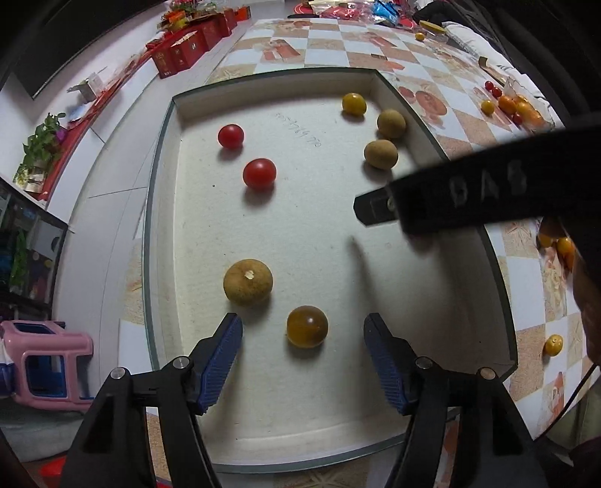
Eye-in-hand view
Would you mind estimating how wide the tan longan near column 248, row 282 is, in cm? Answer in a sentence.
The true width of the tan longan near column 248, row 282 is 2.7 cm.
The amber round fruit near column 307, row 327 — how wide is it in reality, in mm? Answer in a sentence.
The estimated width of the amber round fruit near column 307, row 327 is 22 mm.
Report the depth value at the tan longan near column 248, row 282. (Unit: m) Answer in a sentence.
The tan longan near column 248, row 282 appears at a camera distance of 0.114 m.
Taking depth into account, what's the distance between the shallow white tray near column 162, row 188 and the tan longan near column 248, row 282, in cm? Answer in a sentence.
The real-world distance between the shallow white tray near column 162, row 188 and the tan longan near column 248, row 282 is approximately 10.1 cm.
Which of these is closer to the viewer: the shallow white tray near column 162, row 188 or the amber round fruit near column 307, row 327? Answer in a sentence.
Of the two, the shallow white tray near column 162, row 188 and the amber round fruit near column 307, row 327, the one nearest the camera is the amber round fruit.
